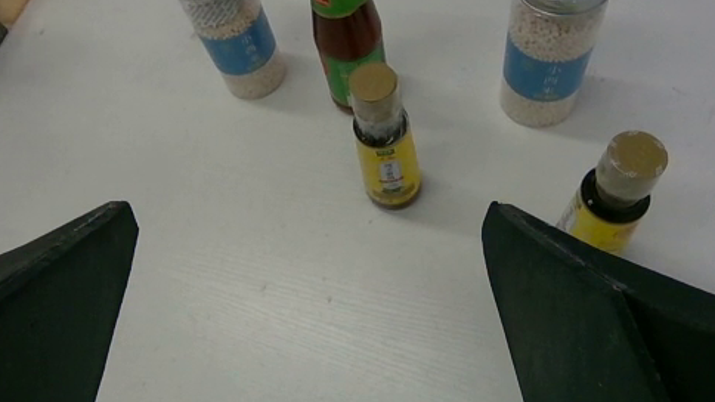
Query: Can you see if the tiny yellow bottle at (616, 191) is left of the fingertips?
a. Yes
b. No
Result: b
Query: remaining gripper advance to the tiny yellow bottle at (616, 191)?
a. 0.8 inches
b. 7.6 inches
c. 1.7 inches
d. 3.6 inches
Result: d
